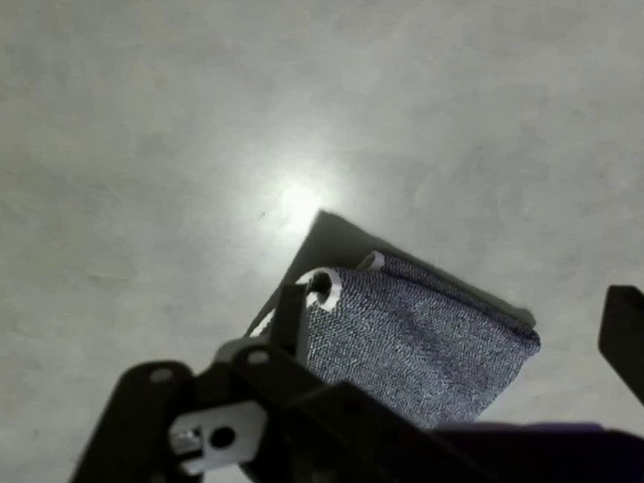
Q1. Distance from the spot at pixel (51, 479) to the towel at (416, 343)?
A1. about 39.1 cm

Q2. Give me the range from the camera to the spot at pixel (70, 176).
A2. about 38.3 cm

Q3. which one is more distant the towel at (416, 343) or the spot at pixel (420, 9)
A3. the towel at (416, 343)

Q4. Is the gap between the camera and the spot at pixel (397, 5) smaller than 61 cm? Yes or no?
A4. yes

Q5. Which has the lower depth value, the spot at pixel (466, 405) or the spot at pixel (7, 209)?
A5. the spot at pixel (7, 209)

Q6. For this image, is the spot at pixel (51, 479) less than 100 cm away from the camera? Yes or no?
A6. yes

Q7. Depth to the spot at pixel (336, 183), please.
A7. about 40.0 cm

